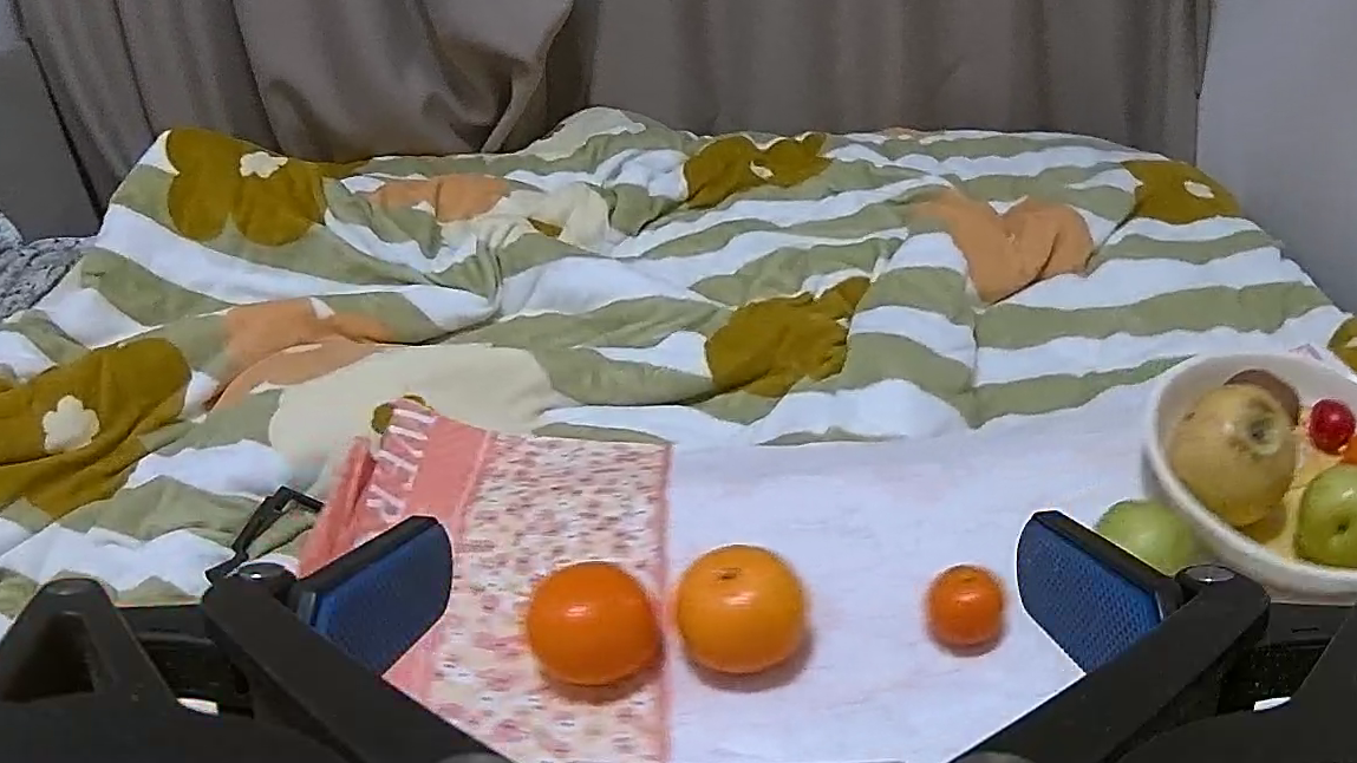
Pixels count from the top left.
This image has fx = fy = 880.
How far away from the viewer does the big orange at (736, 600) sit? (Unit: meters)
~0.355m
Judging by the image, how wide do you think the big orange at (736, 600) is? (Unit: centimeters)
~5.5cm
